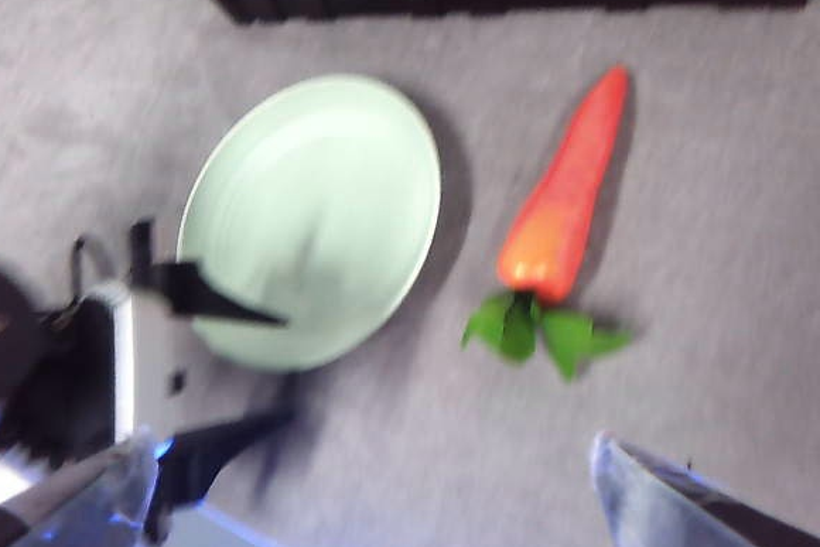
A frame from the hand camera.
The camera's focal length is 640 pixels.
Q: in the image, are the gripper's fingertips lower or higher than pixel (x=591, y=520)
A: Higher
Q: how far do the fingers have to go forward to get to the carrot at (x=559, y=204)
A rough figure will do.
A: ~22 cm
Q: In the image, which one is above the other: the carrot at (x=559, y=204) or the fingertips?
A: The carrot at (x=559, y=204)
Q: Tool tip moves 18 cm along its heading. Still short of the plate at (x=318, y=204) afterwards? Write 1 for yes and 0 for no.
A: 1
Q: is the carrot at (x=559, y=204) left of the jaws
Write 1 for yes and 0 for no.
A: 0
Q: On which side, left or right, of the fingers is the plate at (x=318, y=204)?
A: Left
